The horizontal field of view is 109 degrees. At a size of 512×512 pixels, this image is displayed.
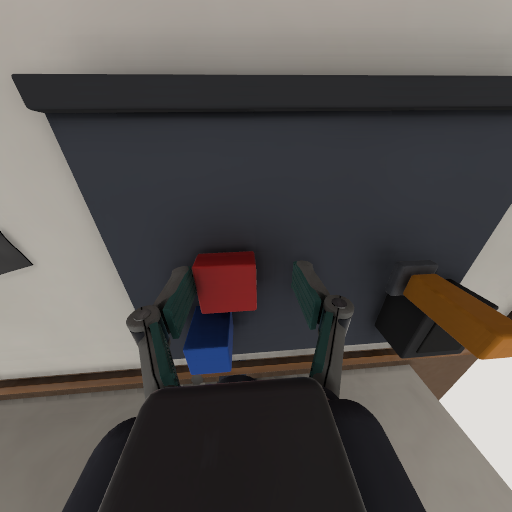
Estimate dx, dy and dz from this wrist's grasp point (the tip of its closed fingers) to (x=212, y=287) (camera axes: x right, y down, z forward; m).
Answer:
(-0.024, 0.004, 0.001)

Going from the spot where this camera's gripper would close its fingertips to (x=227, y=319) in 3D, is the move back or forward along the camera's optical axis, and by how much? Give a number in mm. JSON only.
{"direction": "forward", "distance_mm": 33}

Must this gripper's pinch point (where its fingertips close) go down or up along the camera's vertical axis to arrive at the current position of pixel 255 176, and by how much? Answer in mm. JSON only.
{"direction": "up", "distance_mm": 78}

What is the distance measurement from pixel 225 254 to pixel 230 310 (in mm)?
46

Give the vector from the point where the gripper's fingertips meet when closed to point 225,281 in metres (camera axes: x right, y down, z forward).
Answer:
(-0.014, -0.001, -0.001)

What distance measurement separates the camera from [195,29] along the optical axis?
0.124m

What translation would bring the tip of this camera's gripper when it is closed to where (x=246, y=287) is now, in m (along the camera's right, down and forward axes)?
(0.002, 0.004, 0.003)

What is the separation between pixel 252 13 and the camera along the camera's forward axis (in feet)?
0.401

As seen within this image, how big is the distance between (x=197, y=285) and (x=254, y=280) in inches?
1.67

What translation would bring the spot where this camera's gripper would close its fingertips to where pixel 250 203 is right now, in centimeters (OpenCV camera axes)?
(0.4, -6.1, 0.6)

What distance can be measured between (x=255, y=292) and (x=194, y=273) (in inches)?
1.89

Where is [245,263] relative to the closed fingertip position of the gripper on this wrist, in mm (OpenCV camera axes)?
(1, -14, -5)

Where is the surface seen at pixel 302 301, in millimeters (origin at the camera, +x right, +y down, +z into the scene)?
(31, 30, 119)

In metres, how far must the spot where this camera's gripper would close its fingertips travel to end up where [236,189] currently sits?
0.070

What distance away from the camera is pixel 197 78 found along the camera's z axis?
9.7 centimetres

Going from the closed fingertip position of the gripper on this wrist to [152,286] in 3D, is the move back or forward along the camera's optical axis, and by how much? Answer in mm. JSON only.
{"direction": "forward", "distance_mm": 36}

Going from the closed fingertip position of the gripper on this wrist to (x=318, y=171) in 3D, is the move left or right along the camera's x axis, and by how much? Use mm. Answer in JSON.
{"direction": "right", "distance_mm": 55}

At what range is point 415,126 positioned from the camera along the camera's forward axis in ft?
0.407

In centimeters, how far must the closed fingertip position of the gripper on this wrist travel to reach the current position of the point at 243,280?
0.2

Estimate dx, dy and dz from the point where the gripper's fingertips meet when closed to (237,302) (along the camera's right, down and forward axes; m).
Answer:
(-0.006, 0.018, 0.010)
